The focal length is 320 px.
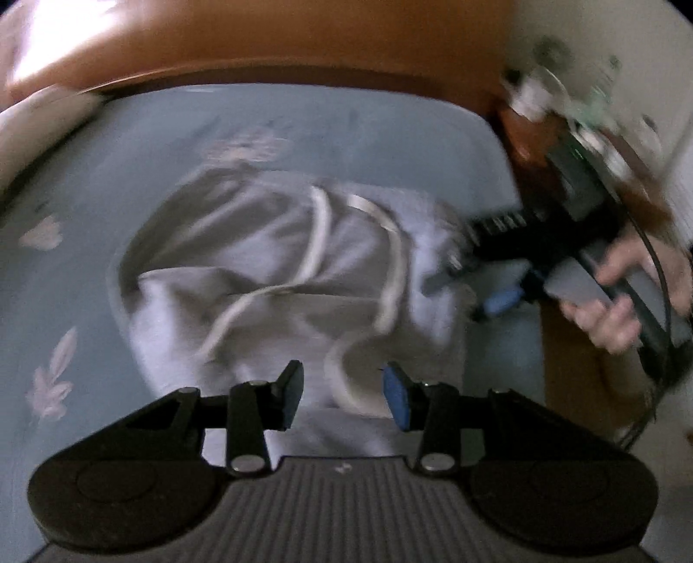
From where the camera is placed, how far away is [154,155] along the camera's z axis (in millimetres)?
427

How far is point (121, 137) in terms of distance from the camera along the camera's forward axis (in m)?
0.474

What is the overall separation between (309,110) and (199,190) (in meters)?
0.255

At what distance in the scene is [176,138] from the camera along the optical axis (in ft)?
1.483

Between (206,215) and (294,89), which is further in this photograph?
(294,89)

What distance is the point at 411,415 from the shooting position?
0.088 m

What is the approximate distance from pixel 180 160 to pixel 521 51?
697 millimetres

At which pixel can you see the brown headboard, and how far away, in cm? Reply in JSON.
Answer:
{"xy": [302, 39], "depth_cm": 48.6}

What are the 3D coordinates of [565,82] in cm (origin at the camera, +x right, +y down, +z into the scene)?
(49.4, -46.5, 47.4)

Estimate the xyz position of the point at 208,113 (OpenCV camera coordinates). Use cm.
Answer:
(-25.4, -33.1, 49.6)

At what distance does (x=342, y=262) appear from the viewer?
0.309 meters

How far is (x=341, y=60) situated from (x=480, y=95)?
0.936 feet

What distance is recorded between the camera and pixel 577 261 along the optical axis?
167mm

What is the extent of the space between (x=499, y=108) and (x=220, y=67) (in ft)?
1.967

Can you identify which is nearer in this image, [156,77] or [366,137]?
[366,137]

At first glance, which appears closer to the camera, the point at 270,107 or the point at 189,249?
the point at 189,249

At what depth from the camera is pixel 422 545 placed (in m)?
0.037

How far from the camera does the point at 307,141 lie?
431mm
